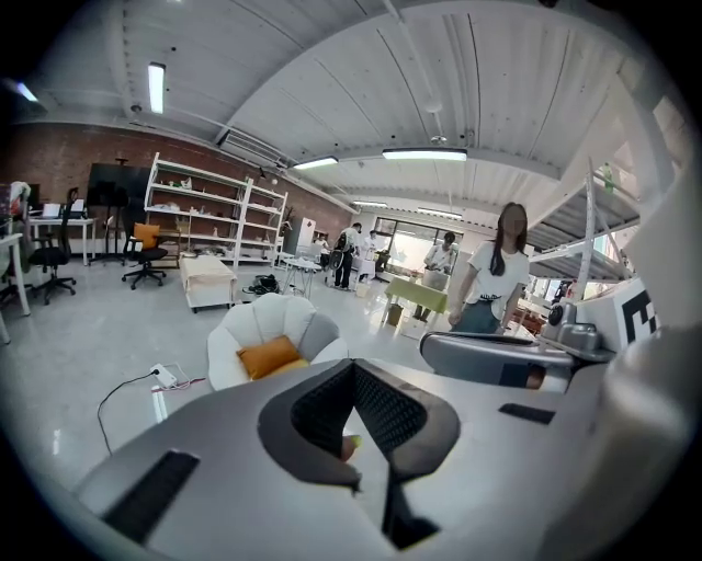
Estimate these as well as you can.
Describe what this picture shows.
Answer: A wide fisheye view over a gripper shows a bright workshop-like room with a woman in a white T-shirt standing nearby, a pale padded chair, shelves, desks and several people in the background.
Could you estimate how far the surface at [396, 139] is from the camera? (in m) Format: JSON
Answer: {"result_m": 2.06}
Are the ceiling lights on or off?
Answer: They are on.
distance the pillow seen at [269, 356] and the surface at [212, 308]
(in m) Format: JSON
Answer: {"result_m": 1.30}
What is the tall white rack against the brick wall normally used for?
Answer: It is used for storing and displaying things on its shelves.
Is the camera more than 2 meters away from the surface at [333, 210]? Format: JSON
Answer: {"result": true}
